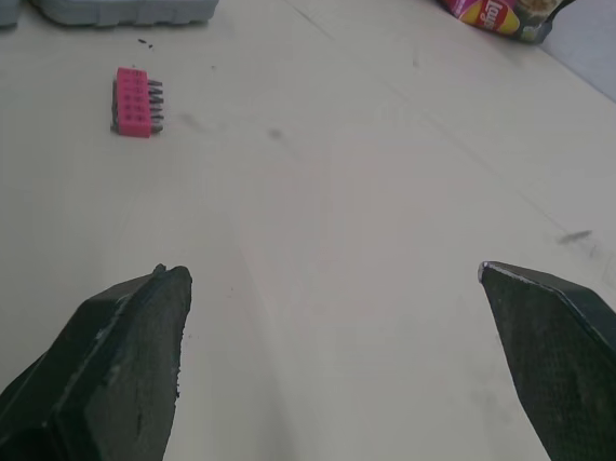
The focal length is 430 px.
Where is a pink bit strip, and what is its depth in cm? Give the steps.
Position in the image: (134, 102)
Endpoints: (111, 102), (163, 102)
Apparent size = 163 - 111 = 52 px
True size ~ 2.4 cm
Distance = focal length * true size / apparent size = 430 * 2.4 / 52 = 19.8 cm
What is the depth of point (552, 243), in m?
0.272
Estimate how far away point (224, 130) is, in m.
0.223
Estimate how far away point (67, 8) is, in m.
0.230
